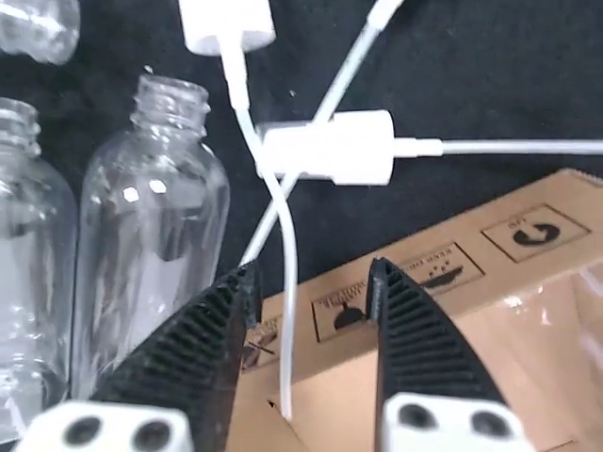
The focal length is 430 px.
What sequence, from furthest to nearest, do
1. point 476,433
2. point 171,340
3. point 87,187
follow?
point 87,187 > point 171,340 > point 476,433

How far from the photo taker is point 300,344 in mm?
138

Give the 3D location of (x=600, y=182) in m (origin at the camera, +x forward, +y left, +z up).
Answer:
(0.142, -0.101, 0.013)

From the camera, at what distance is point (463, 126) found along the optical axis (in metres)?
0.15

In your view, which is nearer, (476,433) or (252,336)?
(476,433)

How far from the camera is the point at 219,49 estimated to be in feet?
0.40

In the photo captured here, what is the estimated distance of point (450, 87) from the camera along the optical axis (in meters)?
0.14

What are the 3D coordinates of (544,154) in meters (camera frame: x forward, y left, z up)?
(0.155, -0.089, 0.024)

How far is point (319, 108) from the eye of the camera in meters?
0.14

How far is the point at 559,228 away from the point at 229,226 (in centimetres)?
10.8

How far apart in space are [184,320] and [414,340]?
54mm

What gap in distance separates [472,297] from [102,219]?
0.11m

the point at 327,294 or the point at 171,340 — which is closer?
the point at 171,340

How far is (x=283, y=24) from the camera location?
5.19 inches

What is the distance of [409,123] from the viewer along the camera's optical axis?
5.80 inches

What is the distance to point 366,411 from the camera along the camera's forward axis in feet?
0.65

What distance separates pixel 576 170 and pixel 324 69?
0.10 m

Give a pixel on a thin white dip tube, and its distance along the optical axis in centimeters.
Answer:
(288,313), 15.1 centimeters
